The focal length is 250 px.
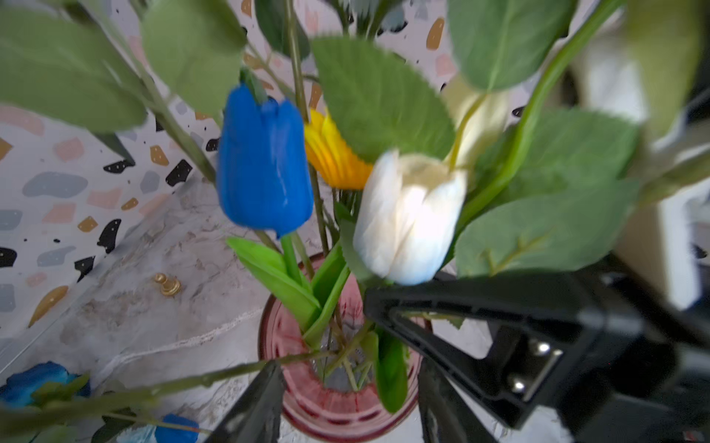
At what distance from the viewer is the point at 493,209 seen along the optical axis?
0.275ft

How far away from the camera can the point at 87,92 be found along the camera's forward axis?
0.08 m

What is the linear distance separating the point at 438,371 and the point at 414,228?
1.76 inches

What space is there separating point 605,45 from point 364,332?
12.1 cm

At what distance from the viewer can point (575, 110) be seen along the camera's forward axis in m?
0.07

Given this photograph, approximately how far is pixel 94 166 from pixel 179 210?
119mm

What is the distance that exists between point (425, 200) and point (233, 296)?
36.0 cm

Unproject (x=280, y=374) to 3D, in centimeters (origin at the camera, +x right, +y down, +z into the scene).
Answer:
(-2.4, 4.6, 8.4)

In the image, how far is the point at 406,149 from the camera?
8.3 centimetres

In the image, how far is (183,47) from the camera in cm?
8.4

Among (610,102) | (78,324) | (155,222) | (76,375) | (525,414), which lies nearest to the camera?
(610,102)

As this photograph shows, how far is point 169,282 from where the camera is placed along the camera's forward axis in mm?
365

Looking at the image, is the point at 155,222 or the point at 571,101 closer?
the point at 571,101

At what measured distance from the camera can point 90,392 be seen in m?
0.29

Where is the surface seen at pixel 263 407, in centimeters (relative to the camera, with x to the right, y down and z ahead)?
(-2.4, 4.6, 6.9)

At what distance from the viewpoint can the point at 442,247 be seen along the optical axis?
0.265 ft

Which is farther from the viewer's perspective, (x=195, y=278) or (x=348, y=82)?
(x=195, y=278)
